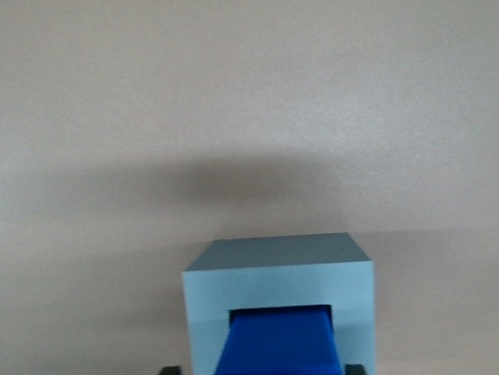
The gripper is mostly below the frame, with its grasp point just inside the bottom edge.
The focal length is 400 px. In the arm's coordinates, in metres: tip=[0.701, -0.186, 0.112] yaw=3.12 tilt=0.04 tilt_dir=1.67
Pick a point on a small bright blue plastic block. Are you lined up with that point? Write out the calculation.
Small bright blue plastic block: at (279, 373)
Going straight down, the gripper lands at: (266, 371)
Error right in the image ≈ 0.006 m
Error up in the image ≈ 0.005 m
Image right, in the arm's axes = (cos(yaw), sin(yaw)) = (cos(3.12), sin(3.12)) = (-1.000, 0.022)
Image up, in the arm's axes = (-sin(yaw), cos(yaw)) = (-0.022, -1.000)
Move = error right * image right + error up * image up = 0.006 * (-1.000, 0.022) + 0.005 * (-0.022, -1.000) = (-0.006, -0.005) m
New position = tip + move = (0.701, -0.186) + (-0.006, -0.005) = (0.695, -0.191) m
Length of the move = sqrt((-0.006)^2 + (-0.005)^2) = 0.008 m
Lined up (within 0.02 m)? 0.008 < 0.02, so yes
